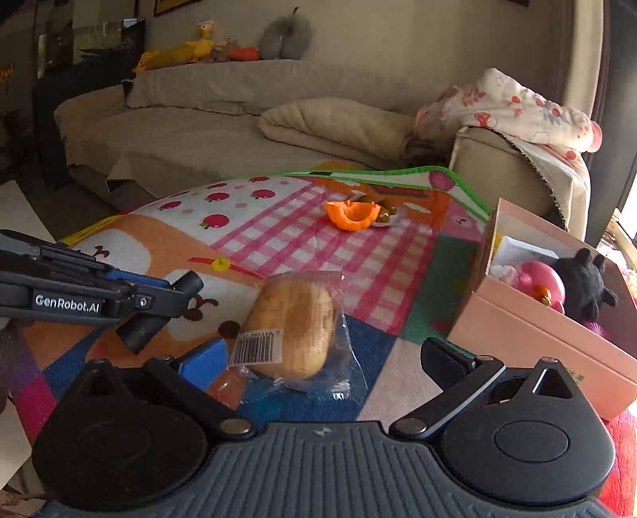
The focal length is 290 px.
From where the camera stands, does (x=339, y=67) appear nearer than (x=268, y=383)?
No

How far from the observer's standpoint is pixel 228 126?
961mm

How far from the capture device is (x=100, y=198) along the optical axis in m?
1.250

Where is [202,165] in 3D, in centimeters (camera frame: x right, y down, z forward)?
(-32.6, -27.6, 72.5)

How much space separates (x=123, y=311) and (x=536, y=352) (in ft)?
0.870

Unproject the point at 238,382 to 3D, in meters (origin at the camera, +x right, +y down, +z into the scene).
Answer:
(-0.054, 0.073, 0.173)

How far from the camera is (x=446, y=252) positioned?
0.321 meters

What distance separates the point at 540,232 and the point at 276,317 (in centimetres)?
32.5

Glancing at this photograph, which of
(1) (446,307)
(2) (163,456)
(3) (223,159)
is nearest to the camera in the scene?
(2) (163,456)

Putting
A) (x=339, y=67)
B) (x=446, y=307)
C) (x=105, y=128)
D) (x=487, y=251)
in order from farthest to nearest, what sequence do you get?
(x=105, y=128), (x=339, y=67), (x=446, y=307), (x=487, y=251)

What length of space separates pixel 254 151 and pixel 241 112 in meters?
0.725

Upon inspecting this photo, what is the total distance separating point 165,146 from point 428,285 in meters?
0.944

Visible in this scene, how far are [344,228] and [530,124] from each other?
0.411 metres

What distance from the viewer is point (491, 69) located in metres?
0.425

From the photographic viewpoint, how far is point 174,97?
1437 mm

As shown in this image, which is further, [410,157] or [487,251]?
[410,157]

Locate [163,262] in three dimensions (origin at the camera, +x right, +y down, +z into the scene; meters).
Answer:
(-0.150, -0.005, 0.250)

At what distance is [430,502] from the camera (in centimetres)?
3.3

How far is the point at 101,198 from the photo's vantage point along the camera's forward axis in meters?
1.243

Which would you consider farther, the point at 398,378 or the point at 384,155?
the point at 384,155

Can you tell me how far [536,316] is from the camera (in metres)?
0.163

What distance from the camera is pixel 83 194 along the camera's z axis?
4.288 feet

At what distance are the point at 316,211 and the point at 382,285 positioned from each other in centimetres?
13.7
